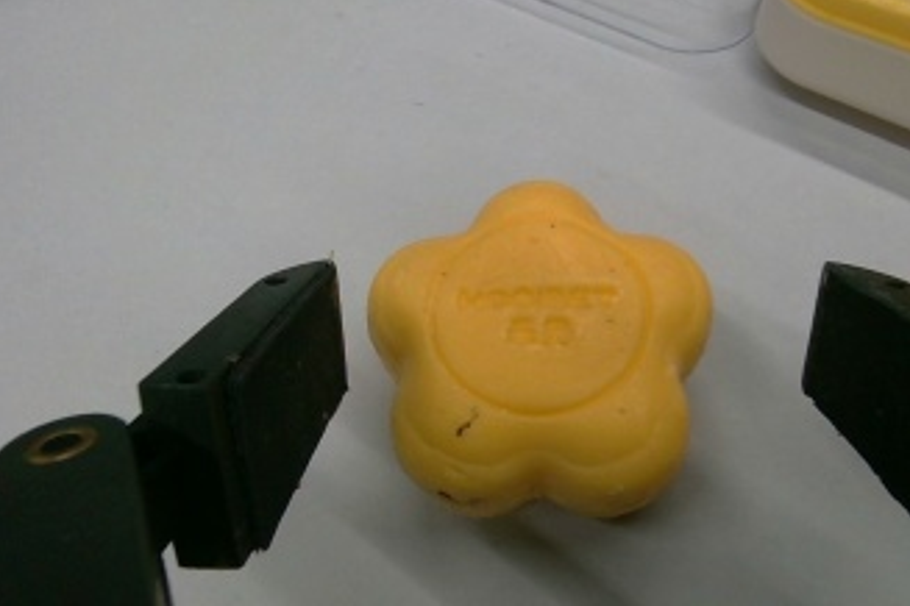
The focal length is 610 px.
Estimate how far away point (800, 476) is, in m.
0.122
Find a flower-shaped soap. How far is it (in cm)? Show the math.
Location: (541, 348)
Endpoints: (373, 346), (698, 352)
Span in pixels = √((698 − 373)² + (352 − 346)²) = 325 px
Physical span ≈ 5.8 cm
Distance = focal length × physical span / span in pixels = 610 × 5.8 / 325 = 10.9 cm
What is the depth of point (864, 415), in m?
0.085
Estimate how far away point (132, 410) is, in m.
0.135
